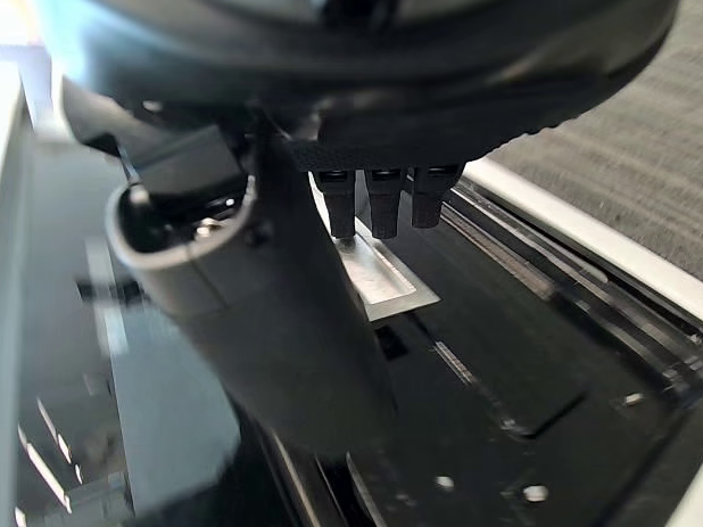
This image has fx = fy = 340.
Check whether the distance from the camera to the surface at [164, 15] exceeds 7 centimetres.
Answer: no
Check whether the distance from the camera to the surface at [134, 371] exceeds 12 centimetres.
Answer: yes
Check whether the distance from the camera to the surface at [317, 139] exceeds 3 centimetres.
Answer: yes
Check whether the distance from the camera to the surface at [281, 347] exceeds 3 centimetres.
Answer: yes
Check whether the distance from the camera to the surface at [575, 116] exceeds 11 centimetres.
Answer: no
Check whether the distance from the camera to the surface at [72, 455] exceeds 8 centimetres.
Answer: yes
Report the depth value at the surface at [215, 231].
Answer: 5.1 centimetres
